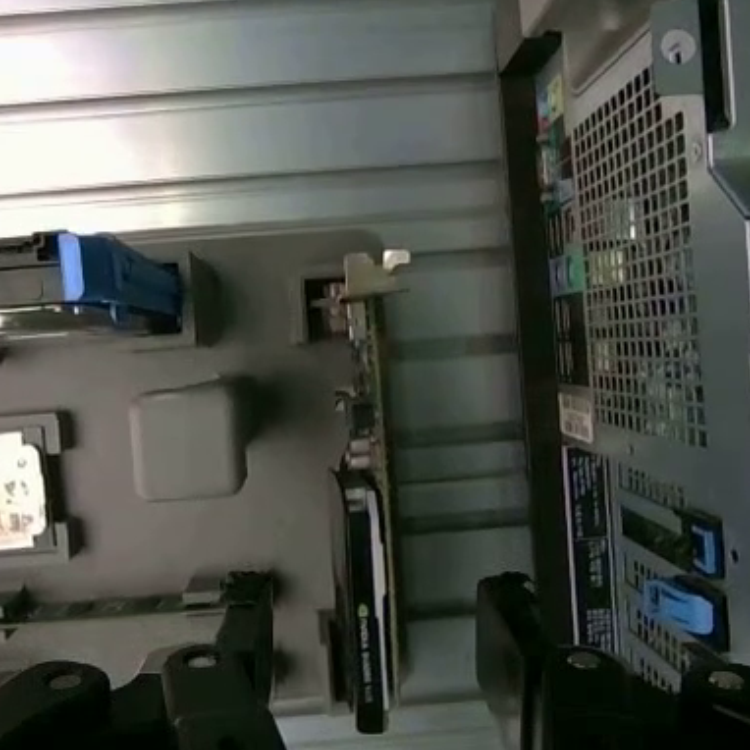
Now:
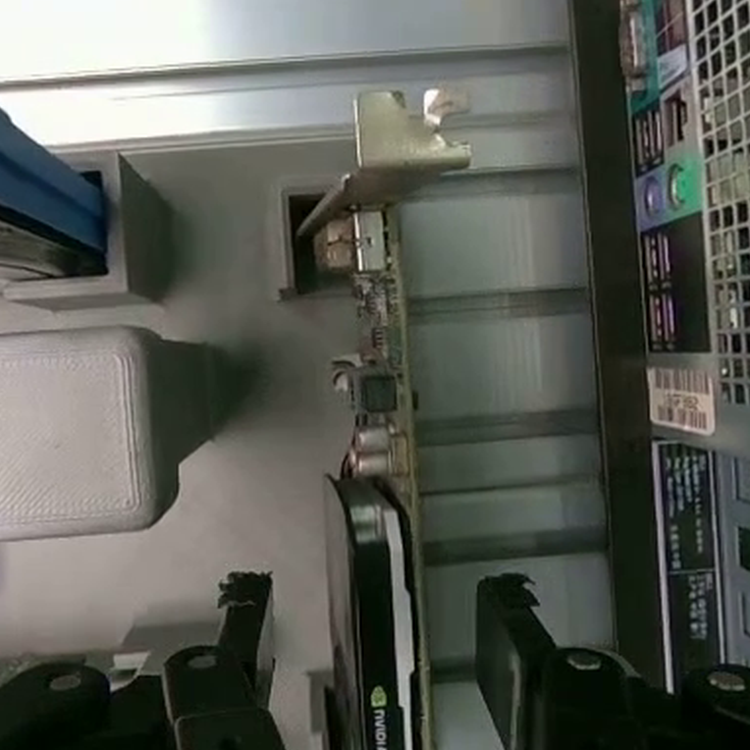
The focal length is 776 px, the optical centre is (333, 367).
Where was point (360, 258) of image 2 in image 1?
[350, 331]
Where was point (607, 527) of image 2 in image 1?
[530, 505]
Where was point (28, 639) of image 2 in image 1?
[117, 586]
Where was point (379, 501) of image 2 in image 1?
[364, 485]
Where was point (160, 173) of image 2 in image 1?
[211, 253]
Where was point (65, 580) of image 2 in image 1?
[144, 544]
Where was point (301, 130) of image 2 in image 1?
[312, 221]
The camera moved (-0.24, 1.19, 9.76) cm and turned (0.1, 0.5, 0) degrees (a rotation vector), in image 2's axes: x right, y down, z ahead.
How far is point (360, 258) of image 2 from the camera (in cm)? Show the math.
In image 1: (350, 331)
Lens distortion: small
Corrected for the turn = (350, 331) rotated by (-0.1, -0.5, 0) degrees = (343, 332)
Parallax in y = 332 - 258 = 74 px
Pixels from centre = 332 - 367 = -35 px
Depth = (focal length * move down - pixels from centre * move ahead) / parallax = (776 * 1.19 - (-35) * 9.76) / 74 = (923.44 - (-341.6)) / 74 = 1265.04 / 74 = 17.1 cm
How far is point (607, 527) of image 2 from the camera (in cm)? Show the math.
In image 1: (530, 505)
Lens distortion: small
Corrected for the turn = (530, 505) rotated by (-0.1, -0.5, 0) degrees = (523, 506)
Parallax in x = 523 - 607 = -84 px
Pixels from centre = 523 - 333 = 190 px
Depth = (focal length * move right - pixels from centre * move ahead) / parallax = (776 * (-0.24) - 190 * 9.76) / (-84) = (-186.24 - 1854.4) / (-84) = -2040.64 / (-84) = 24.3 cm
